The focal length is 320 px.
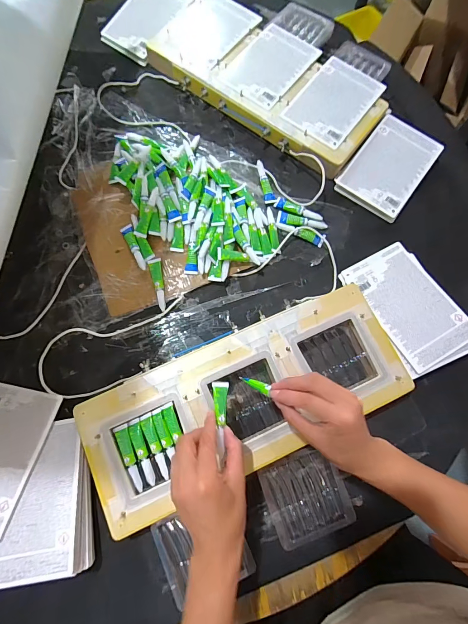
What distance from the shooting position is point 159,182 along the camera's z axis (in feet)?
1.657

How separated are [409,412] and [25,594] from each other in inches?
21.98

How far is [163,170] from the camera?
0.510 m

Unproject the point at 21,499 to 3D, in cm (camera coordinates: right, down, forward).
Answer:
(-25.6, 22.6, 38.0)

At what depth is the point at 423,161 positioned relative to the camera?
0.540 metres

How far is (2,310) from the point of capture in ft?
1.619

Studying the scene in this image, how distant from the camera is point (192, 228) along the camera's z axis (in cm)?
49.8

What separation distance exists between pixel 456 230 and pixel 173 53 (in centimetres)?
59.6

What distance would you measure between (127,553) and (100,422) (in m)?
0.177

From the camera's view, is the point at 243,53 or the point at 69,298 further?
the point at 243,53

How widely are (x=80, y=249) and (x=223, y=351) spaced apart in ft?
0.939

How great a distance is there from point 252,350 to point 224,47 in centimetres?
54.8

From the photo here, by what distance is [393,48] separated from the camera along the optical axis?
1.156 m

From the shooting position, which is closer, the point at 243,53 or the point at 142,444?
the point at 142,444

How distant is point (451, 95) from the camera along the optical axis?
1106mm

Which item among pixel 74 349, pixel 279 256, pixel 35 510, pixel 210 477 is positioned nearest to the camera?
pixel 210 477

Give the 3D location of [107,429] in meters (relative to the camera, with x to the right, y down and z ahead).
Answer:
(-0.161, 0.149, 0.401)

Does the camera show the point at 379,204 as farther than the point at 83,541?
Yes

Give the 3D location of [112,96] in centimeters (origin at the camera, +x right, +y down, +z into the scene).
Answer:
(-22.4, -39.9, 58.3)

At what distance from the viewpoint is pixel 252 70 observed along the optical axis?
1.816ft

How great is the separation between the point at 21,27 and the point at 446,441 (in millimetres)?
780

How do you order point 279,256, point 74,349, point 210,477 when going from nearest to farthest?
point 210,477, point 74,349, point 279,256

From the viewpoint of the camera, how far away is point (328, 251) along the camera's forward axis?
50.6cm
